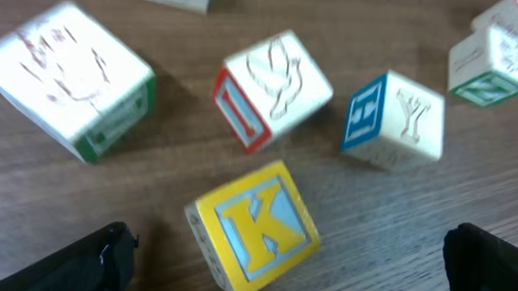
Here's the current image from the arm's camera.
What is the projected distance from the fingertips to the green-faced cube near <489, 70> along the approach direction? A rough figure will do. Something like 4 inches.
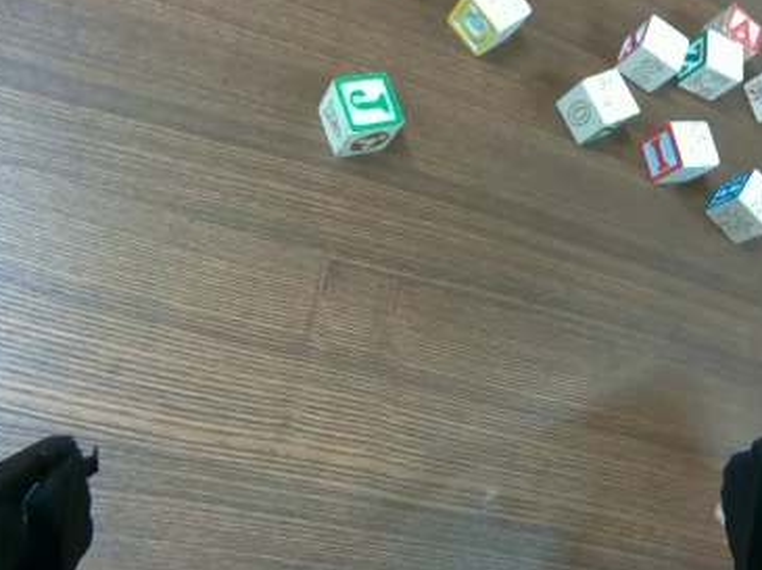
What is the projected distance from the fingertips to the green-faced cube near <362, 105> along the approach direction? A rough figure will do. Something like 10 inches.
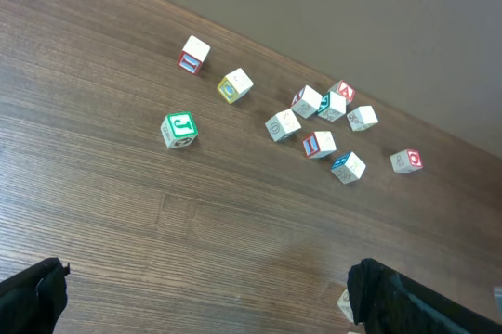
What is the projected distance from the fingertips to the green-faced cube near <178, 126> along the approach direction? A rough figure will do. Something like 10 inches.
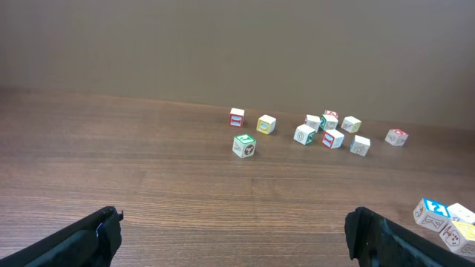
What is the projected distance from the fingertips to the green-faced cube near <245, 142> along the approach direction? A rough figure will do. Something like 12 inches.
